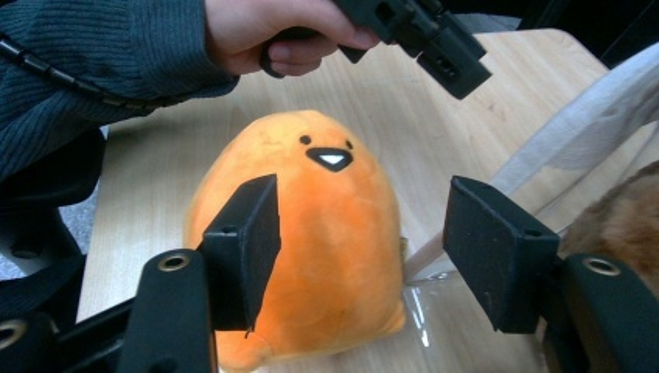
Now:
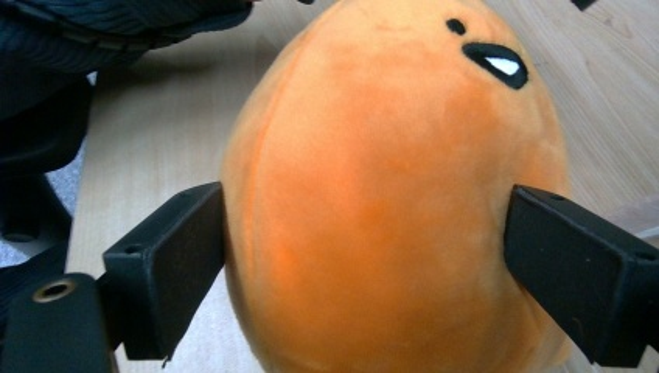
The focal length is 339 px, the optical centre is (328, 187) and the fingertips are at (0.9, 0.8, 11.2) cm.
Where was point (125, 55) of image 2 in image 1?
[141, 111]
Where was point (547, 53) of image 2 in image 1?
[444, 129]
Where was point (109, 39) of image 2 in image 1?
[133, 102]
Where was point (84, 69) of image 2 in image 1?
[112, 120]
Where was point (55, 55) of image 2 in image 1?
[94, 112]
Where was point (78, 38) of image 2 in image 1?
[113, 102]
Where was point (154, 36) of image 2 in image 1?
[165, 99]
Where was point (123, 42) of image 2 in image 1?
[143, 104]
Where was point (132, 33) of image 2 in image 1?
[150, 99]
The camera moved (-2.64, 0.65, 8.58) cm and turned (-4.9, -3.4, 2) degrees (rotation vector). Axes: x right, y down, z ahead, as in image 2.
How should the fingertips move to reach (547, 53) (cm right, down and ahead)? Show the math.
Match in image 1: (444, 129)
Lens distortion: small
Without the rotation = (444, 129) rotated by (4.9, 3.4, -2) degrees = (467, 92)
Disparity in x = 467 - 547 = -80 px
Pixels from centre = 467 - 328 = 139 px
Depth = (focal length * move right - pixels from centre * move ahead) / disparity = (339 * (-2.64) - 139 * 8.58) / (-80) = (-894.96 - 1192.62) / (-80) = -2087.58 / (-80) = 26.1 cm
Right of the camera ≈ 17.2 cm
Down from the camera ≈ -10.4 cm
From the fingertips = (right, down, depth) - fingertips = (17.2, -10.4, 26.1) - (0.9, 0.8, 11.2) = (16.3, -11.2, 14.9) cm
Between the fingers? no
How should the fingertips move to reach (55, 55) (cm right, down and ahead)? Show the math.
Match in image 1: (94, 112)
Lens distortion: small
Without the rotation = (94, 112) rotated by (4.9, 3.4, -2) degrees = (115, 92)
Disparity in x = 115 - 55 = 60 px
Pixels from centre = 115 - 328 = -213 px
Depth = (focal length * move right - pixels from centre * move ahead) / disparity = (339 * (-2.64) - (-213) * 8.58) / 60 = (-894.96 - (-1827.54)) / 60 = 932.58 / 60 = 15.5 cm
Right of the camera ≈ -12.6 cm
Down from the camera ≈ -6.2 cm
From the fingertips = (right, down, depth) - fingertips = (-12.6, -6.2, 15.5) - (0.9, 0.8, 11.2) = (-13.5, -7.0, 4.3) cm
Between the fingers? no
